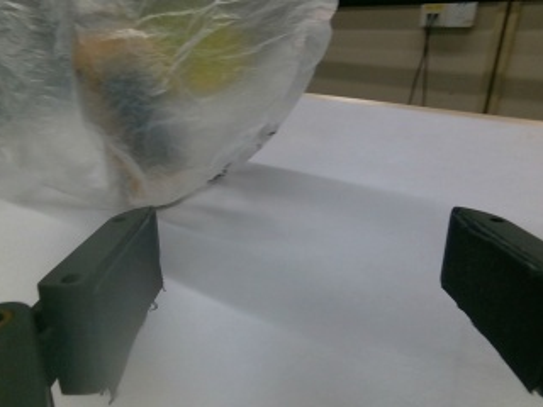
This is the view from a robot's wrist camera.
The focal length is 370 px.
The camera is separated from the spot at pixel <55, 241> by 27.4 centimeters.
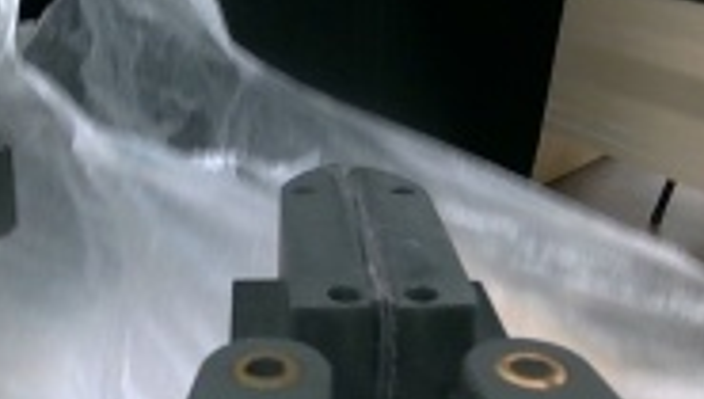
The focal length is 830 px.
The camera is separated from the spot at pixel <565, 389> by 6.9 centimeters.
